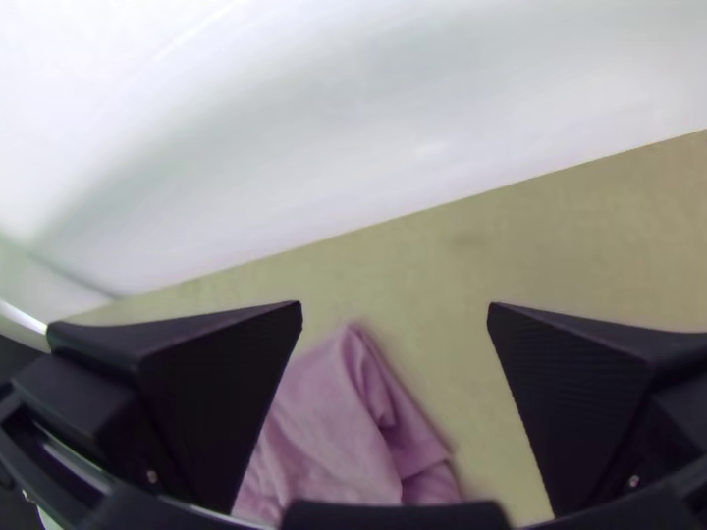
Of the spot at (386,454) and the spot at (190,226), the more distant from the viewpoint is the spot at (190,226).
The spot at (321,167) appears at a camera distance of 0.355 metres.
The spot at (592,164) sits 0.230 metres from the camera.
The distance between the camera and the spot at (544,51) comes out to 0.229 metres.
